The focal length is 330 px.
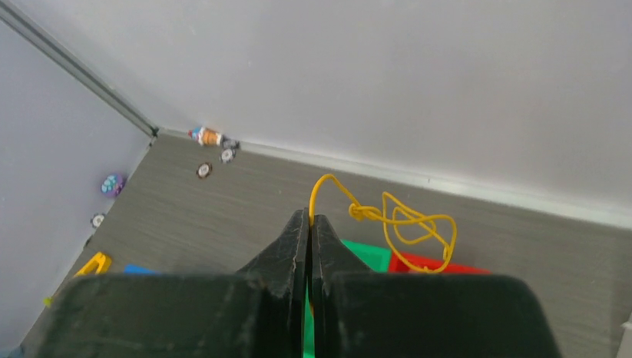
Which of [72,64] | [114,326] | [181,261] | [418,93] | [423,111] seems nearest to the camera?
[114,326]

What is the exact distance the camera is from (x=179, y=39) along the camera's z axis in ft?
1.66

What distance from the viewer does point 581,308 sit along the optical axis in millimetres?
412

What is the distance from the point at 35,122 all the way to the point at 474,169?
0.85 meters

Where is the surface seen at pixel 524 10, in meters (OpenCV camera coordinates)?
(0.174, -0.141, 0.275)

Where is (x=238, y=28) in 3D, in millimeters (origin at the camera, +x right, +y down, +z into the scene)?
(-102, -197, 434)

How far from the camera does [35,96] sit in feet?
2.23

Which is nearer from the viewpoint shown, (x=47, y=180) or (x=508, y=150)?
(x=508, y=150)

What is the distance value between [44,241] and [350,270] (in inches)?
36.34

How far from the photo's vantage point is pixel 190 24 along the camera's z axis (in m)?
0.47

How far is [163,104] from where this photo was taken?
0.75 meters

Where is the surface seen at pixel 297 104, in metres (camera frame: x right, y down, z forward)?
(-0.030, -0.121, 0.536)

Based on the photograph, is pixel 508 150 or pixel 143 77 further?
pixel 143 77

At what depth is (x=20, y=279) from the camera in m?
0.72

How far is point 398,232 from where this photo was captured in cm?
53.5

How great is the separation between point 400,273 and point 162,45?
2.005 ft

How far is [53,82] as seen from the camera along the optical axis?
0.70 m

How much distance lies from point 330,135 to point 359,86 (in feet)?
0.50

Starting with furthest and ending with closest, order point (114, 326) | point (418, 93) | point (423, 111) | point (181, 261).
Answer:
point (181, 261) > point (423, 111) > point (418, 93) > point (114, 326)

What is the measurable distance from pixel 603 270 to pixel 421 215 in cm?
23.8

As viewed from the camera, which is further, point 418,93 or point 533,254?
point 533,254

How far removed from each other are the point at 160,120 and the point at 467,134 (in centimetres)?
72.7

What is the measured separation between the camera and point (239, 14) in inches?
16.18
